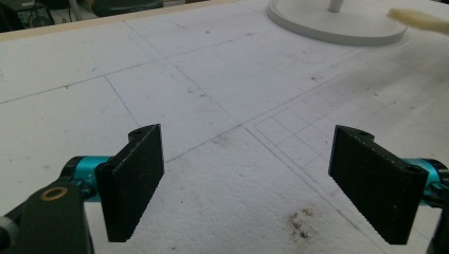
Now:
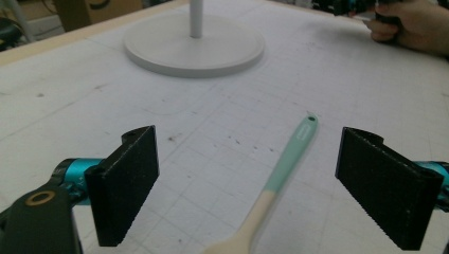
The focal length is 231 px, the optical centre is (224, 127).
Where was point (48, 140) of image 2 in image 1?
[218, 58]
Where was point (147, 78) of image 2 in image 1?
[288, 35]
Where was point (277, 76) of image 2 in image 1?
[419, 56]
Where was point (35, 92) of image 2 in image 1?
[204, 29]
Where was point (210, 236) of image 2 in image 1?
hidden
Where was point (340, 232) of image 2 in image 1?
out of view
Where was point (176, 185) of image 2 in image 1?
[320, 108]
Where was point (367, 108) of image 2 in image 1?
out of view
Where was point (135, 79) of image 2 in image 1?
[278, 34]
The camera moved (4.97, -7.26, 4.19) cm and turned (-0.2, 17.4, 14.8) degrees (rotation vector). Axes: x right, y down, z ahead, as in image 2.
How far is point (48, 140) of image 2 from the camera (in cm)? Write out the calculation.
In image 1: (218, 58)
Lens distortion: small
With the camera's turn undone = (218, 58) rotated by (0.2, -17.4, -14.8) degrees = (126, 66)
Disparity in x = 126 − 48 = 78 px
Pixels from centre = 126 − 224 = -98 px
Depth = (focal length × move right − pixels from centre × move ahead) / disparity = (231 × 4.97 − (-98) × 4.19) / 78 = (1148.07 − (-410.62)) / 78 = 1558.69 / 78 = 20.0 cm
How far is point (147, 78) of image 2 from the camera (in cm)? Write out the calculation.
In image 1: (288, 35)
Lens distortion: small
With the camera's turn undone = (288, 35) rotated by (0.2, -17.4, -14.8) degrees = (192, 32)
Disparity in y = 32 − 78 = -46 px
Pixels from centre = 32 − 127 = -95 px
Depth = (focal length × move down − pixels from centre × move ahead) / disparity = (231 × (-7.26) − (-95) × 4.19) / (-46) = (-1677.06 − (-398.05)) / (-46) = -1279.01 / (-46) = 27.8 cm
